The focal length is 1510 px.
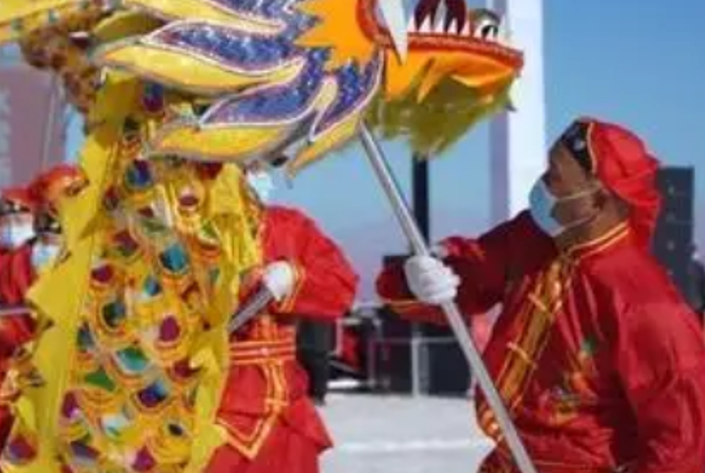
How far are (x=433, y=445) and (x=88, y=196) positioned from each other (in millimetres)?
7319

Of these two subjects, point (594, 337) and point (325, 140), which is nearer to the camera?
point (325, 140)

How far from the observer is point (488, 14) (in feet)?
8.06

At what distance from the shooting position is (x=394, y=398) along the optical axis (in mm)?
13378

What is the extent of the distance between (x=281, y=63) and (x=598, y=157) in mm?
708

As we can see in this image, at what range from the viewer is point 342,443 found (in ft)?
32.2

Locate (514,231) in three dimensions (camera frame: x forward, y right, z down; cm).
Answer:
(297, 31, -1)

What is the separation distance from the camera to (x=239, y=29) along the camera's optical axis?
88.2 inches

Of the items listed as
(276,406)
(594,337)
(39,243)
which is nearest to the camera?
(594,337)

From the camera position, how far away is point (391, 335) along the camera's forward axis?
14036 millimetres

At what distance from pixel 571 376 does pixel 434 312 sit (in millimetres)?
279

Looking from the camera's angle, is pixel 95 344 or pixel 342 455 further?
pixel 342 455

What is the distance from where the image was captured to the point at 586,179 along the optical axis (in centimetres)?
267

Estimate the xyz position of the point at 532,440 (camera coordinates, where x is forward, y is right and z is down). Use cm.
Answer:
(273, 32, 36)

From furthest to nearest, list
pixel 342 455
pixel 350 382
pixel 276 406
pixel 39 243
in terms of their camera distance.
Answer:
1. pixel 350 382
2. pixel 342 455
3. pixel 39 243
4. pixel 276 406

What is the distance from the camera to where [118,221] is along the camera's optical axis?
8.35ft

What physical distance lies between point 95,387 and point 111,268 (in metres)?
0.20

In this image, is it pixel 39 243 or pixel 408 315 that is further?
pixel 39 243

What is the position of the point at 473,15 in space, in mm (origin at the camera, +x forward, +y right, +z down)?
(2441, 195, -356)

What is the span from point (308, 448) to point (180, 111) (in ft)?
5.61

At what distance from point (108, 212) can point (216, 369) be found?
12.9 inches

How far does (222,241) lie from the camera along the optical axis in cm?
256

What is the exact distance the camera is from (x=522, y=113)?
11.2 m
